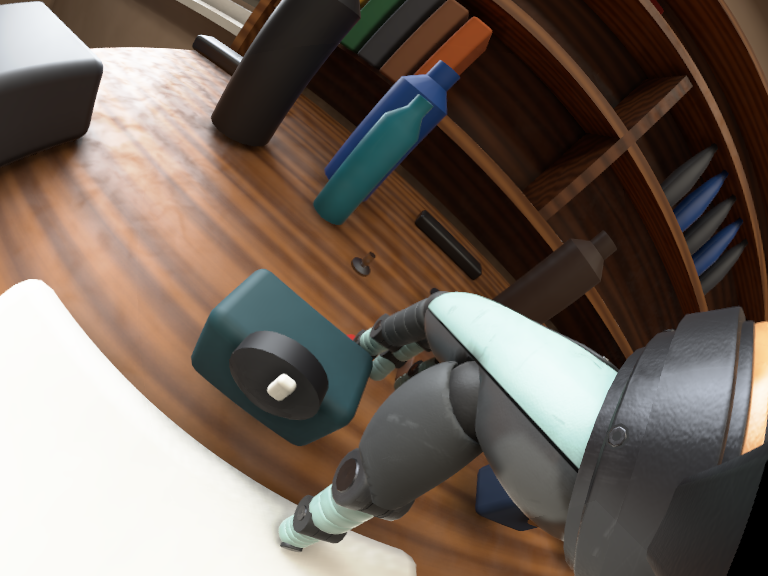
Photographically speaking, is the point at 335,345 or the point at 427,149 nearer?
the point at 335,345

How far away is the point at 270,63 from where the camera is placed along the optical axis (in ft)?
0.95

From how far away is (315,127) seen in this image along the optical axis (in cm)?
60.9

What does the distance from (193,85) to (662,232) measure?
44.98 inches

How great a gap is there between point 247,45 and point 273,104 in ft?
1.56

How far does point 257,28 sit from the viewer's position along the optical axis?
0.54 metres

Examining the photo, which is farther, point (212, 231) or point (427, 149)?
point (427, 149)

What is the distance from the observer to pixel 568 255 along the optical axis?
0.48 meters

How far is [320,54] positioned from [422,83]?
14.5 cm

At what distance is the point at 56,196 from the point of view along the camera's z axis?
150mm

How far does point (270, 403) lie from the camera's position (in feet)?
0.40

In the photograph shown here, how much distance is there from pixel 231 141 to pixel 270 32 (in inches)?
6.32

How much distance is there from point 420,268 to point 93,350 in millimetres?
460

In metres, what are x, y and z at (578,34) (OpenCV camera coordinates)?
(0.531, -0.692, 0.539)

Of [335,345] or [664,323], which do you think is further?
[664,323]

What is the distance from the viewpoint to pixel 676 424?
2.4cm

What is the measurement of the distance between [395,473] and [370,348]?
0.10 m

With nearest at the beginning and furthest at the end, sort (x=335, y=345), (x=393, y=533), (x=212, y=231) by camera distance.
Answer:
(x=335, y=345) → (x=393, y=533) → (x=212, y=231)

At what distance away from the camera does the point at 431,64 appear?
19.32 inches

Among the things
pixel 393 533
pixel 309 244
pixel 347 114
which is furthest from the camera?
pixel 347 114

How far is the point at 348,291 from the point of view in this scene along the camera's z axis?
0.35 metres

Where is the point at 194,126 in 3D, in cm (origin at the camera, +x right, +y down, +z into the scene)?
(-25.5, -21.7, 33.0)

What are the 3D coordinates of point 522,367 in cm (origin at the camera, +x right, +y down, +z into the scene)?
(3.0, 1.7, 6.1)
